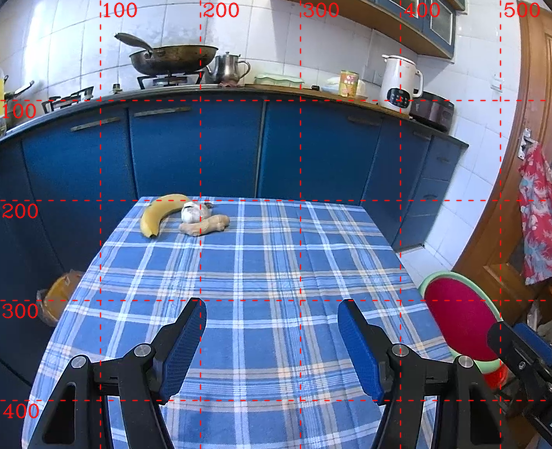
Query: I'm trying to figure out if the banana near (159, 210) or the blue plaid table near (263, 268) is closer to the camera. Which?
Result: The blue plaid table
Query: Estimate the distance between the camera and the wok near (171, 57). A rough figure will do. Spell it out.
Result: Five hundred sixty-one millimetres
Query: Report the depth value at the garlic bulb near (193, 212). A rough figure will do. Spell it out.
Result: Four hundred twenty-one millimetres
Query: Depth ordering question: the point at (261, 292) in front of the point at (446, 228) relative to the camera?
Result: Yes
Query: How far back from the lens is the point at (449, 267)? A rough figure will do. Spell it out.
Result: One thousand two hundred fifty-seven millimetres
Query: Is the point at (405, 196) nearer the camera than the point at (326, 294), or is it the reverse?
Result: The point at (326, 294)
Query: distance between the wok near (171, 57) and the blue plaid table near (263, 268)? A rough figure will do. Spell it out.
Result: Six hundred ninety-seven millimetres
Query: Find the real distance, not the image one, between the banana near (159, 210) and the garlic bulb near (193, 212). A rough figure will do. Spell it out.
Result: Seventy-three millimetres
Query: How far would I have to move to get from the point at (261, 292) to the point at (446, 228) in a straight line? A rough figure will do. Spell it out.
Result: One thousand four hundred eighty-two millimetres
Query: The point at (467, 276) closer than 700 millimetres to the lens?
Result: No
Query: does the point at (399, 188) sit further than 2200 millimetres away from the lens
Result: No
